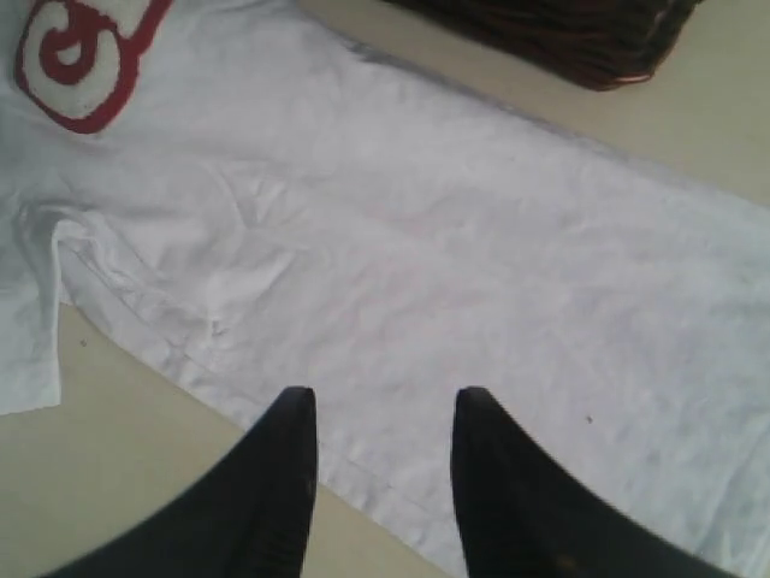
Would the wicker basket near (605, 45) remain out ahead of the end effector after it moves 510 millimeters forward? No
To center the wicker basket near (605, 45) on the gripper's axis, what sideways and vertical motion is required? Right 118 millimeters, up 71 millimeters
